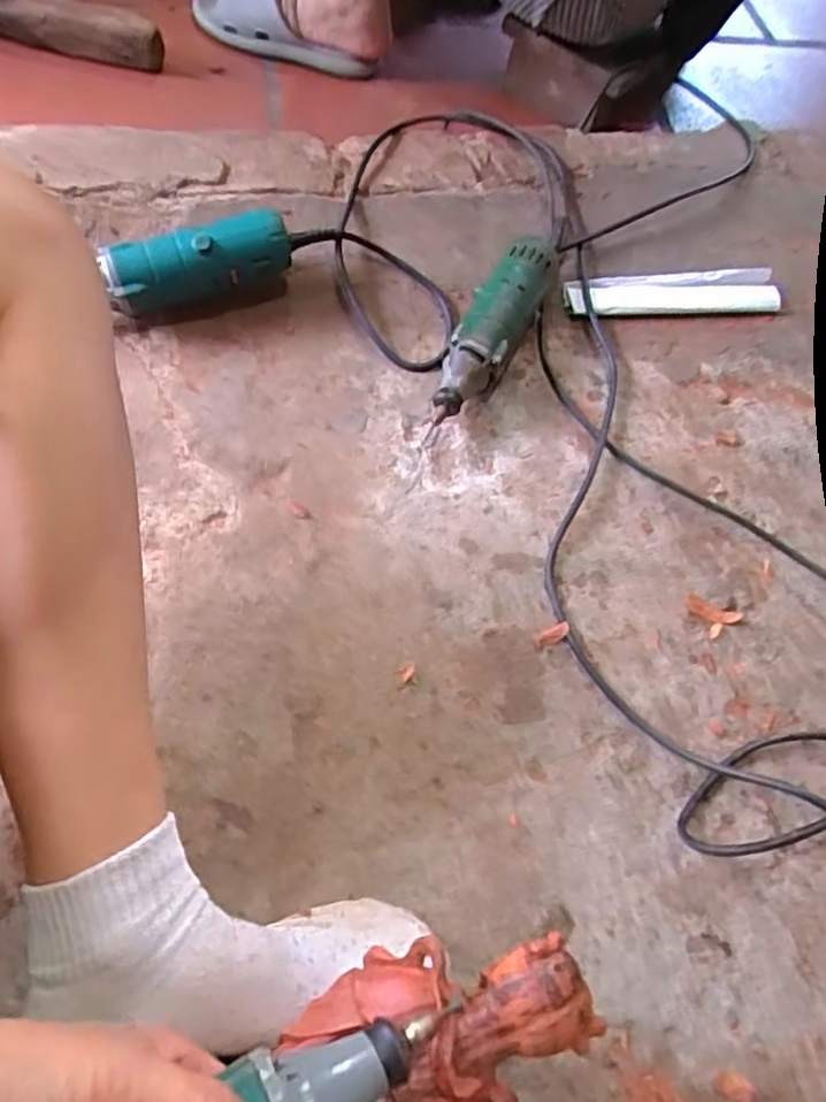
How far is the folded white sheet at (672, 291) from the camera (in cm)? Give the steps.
Endpoints: (563, 296), (779, 290)
True span ≈ 20.3 cm
Apparent span = √((779 − 563)² + (296 − 290)²) = 216 px
Focal length ≈ 730 px
Distance = focal length × true span / apparent span = 730 × 20.3 / 216 = 68.6 cm
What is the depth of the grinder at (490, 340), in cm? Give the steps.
Endpoints: (540, 237), (429, 443)
True span ≈ 20.1 cm
Apparent span = √((540 − 429)² + (443 − 237)²) = 234 px
Distance = focal length × true span / apparent span = 730 × 20.1 / 234 = 62.7 cm
